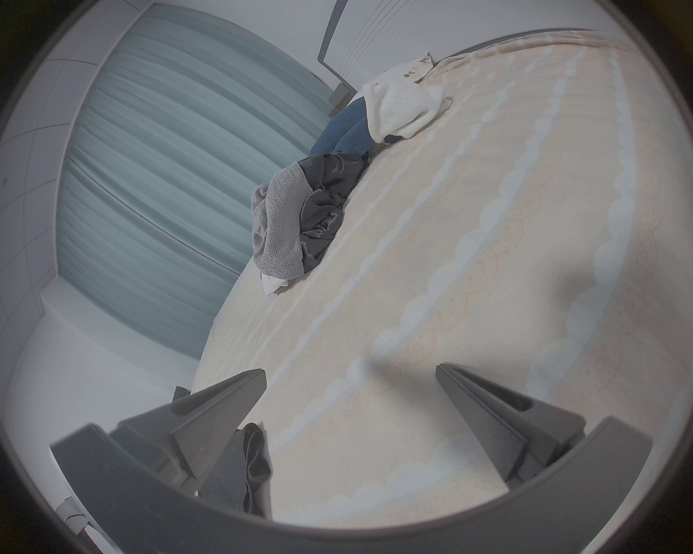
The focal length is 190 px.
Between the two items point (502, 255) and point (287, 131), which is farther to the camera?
point (287, 131)

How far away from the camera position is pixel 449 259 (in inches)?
4.49

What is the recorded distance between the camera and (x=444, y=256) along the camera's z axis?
0.118 metres

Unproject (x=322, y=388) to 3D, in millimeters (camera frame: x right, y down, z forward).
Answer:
(-20, 93, 141)

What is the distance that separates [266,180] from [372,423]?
5.210 ft

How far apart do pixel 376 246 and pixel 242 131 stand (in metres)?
1.552

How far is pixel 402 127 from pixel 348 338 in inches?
12.67

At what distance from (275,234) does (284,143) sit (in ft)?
4.509

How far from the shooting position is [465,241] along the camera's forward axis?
11.0 centimetres

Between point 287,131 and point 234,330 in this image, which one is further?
point 287,131

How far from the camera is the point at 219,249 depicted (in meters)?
1.456

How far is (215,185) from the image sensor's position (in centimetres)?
118.7

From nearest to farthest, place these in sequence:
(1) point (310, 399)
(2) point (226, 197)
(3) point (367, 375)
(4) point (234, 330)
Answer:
(3) point (367, 375)
(1) point (310, 399)
(4) point (234, 330)
(2) point (226, 197)

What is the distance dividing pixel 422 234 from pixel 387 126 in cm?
23.5

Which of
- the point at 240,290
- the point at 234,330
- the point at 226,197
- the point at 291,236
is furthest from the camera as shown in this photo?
the point at 226,197

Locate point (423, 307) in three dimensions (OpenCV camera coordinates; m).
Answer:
(0.049, 0.019, 0.113)

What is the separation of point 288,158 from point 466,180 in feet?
4.895

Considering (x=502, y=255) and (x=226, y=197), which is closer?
(x=502, y=255)

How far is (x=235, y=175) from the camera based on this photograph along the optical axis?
120.1 cm

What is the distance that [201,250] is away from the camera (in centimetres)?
140.6

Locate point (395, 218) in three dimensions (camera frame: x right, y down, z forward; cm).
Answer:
(5.0, -6.0, 18.2)

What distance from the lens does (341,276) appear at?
0.205 meters

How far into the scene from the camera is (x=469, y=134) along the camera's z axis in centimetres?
15.0
